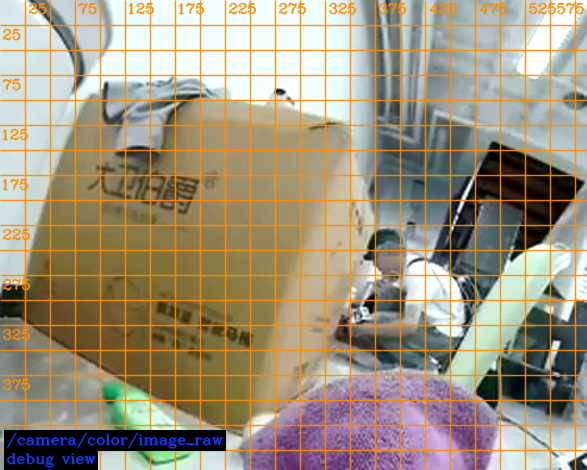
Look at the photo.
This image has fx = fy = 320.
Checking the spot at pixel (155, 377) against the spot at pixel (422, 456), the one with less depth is the spot at pixel (422, 456).
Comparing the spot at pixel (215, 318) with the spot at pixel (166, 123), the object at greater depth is the spot at pixel (166, 123).
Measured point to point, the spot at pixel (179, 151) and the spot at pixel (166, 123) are 86 mm apart.
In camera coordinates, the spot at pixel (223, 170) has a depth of 694 mm.
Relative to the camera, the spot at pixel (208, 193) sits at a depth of 691 mm.
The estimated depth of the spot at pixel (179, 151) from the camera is 738 mm.
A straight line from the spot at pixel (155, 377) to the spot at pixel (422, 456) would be 687 mm long.
